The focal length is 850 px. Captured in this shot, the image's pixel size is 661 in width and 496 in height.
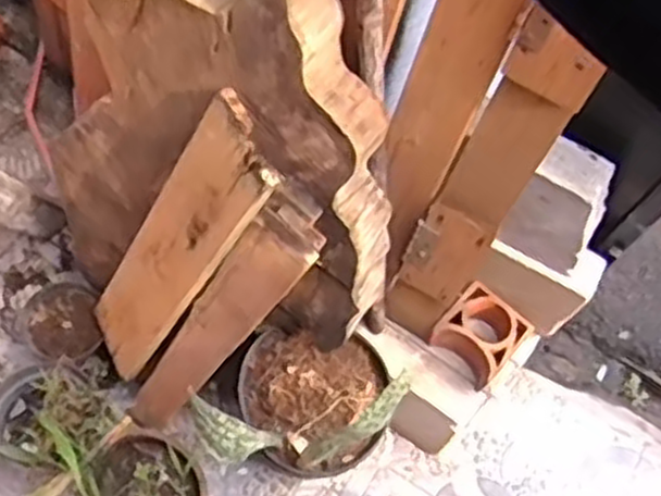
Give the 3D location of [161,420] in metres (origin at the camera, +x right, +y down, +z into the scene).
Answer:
(-0.280, 0.286, 1.411)

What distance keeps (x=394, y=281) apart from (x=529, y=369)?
46.2cm

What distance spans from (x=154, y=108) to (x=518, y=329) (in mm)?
648

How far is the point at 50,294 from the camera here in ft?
4.86

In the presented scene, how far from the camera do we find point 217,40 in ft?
3.23

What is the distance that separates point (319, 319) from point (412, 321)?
244mm

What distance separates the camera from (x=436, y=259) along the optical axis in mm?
1204

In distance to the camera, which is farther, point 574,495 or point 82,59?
point 574,495

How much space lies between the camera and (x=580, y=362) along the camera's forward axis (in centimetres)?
166.4

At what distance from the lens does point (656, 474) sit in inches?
60.61

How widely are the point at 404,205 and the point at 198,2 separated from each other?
38.7 cm

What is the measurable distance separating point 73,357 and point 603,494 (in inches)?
37.96

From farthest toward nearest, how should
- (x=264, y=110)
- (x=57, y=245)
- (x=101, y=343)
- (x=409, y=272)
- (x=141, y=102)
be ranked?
(x=57, y=245) > (x=101, y=343) > (x=409, y=272) > (x=141, y=102) > (x=264, y=110)

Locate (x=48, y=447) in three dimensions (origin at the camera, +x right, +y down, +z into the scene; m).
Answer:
(-0.439, 0.311, 1.326)

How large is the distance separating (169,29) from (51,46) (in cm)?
71.8

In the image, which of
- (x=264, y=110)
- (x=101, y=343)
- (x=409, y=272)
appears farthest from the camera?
(x=101, y=343)

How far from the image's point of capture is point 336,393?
1286mm

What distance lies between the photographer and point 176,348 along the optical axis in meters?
1.29

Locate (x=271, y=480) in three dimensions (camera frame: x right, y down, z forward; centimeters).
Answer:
(-10.1, 39.7, 145.5)

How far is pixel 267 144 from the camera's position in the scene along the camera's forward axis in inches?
40.90

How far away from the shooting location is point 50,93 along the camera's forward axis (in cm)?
175.6

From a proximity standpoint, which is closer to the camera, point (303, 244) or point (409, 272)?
point (303, 244)

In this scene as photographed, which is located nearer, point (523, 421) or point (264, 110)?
point (264, 110)
